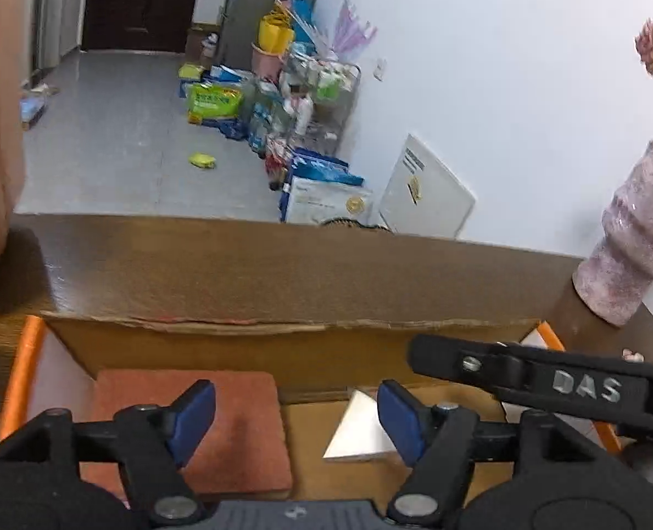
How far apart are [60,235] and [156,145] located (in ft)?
6.497

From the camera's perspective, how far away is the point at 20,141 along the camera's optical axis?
0.825ft

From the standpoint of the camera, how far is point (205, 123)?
2361 millimetres

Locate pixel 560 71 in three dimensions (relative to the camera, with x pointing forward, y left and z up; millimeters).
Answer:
(767, -550, 455)

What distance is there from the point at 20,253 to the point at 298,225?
0.854 feet

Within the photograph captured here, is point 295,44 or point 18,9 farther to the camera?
point 295,44

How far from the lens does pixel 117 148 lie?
1932 millimetres

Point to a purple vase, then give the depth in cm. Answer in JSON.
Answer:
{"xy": [645, 234], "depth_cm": 38.8}

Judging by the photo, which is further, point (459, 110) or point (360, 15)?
point (360, 15)

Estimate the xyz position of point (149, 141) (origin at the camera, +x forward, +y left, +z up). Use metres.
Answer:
(2.056, 0.969, 0.696)

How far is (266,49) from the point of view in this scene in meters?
2.153

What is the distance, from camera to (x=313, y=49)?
6.189ft

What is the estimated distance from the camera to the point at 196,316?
0.279 meters

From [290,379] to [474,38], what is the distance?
118.5cm

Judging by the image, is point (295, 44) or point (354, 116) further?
point (295, 44)

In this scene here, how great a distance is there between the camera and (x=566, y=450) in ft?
0.259

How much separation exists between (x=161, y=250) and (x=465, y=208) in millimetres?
926

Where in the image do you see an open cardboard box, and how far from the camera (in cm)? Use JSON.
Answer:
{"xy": [299, 343], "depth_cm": 22.0}

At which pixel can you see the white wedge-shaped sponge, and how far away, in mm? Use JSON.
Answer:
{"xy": [362, 434], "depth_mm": 213}

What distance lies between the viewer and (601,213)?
0.695 m
